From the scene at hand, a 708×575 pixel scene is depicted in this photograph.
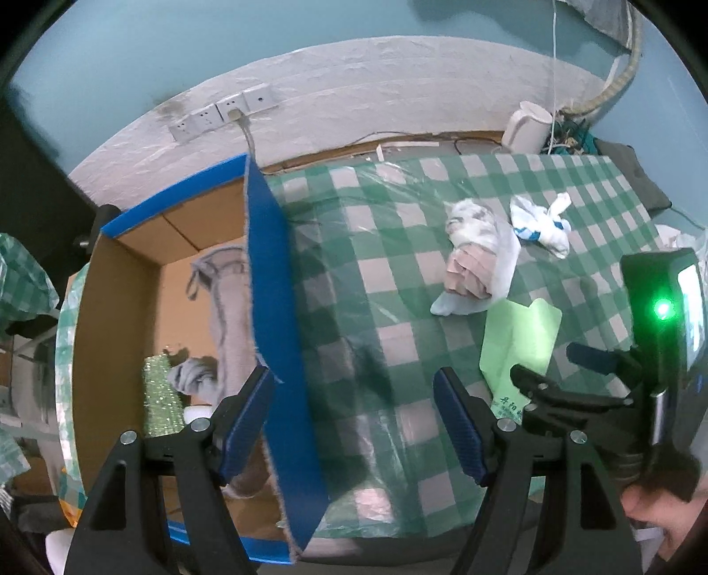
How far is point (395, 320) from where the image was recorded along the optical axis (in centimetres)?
23.9

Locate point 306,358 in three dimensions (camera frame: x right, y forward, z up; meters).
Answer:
(-0.042, 0.245, -0.055)

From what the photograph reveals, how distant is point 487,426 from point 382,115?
901 mm

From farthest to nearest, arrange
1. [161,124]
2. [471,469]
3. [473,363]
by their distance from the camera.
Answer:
1. [161,124]
2. [473,363]
3. [471,469]

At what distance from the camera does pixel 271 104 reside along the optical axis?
612mm

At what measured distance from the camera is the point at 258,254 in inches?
6.92

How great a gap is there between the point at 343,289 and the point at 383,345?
0.06m

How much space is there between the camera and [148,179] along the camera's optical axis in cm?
70.0

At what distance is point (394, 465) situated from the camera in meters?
0.19

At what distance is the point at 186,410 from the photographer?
8.72 inches

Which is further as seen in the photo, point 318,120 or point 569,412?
point 318,120

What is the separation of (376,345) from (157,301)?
0.946 feet

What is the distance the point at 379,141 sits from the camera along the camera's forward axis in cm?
81.7

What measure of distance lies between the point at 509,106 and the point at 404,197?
863mm

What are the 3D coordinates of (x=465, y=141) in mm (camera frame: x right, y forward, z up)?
(426, 828, 587)

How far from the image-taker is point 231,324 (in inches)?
6.78

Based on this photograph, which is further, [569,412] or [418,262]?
[418,262]

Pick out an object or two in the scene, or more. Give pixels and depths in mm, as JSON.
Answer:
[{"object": "blue-sided cardboard box", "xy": [270, 310], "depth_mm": 178}, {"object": "green glittery sponge", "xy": [162, 398], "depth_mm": 223}, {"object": "white kettle", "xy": [527, 126], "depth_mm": 574}, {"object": "long grey cloth", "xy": [230, 305], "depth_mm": 182}]
